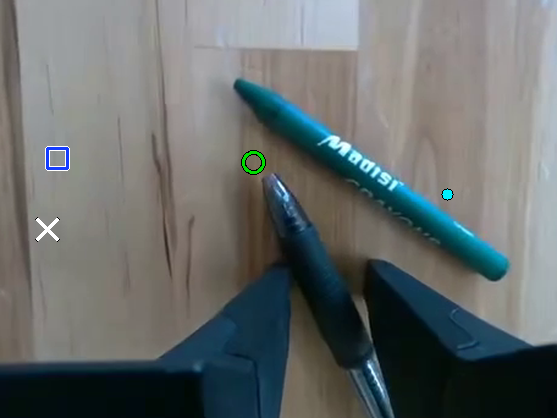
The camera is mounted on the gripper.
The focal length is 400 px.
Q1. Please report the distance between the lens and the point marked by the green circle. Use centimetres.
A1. 9.0 centimetres

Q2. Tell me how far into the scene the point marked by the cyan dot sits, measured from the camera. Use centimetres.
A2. 9.3 centimetres

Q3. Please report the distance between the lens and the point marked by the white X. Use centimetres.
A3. 8.9 centimetres

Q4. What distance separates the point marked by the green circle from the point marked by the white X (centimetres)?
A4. 4.8 centimetres

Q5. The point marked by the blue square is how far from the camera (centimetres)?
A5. 8.7 centimetres

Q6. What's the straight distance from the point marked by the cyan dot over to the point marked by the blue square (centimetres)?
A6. 8.9 centimetres

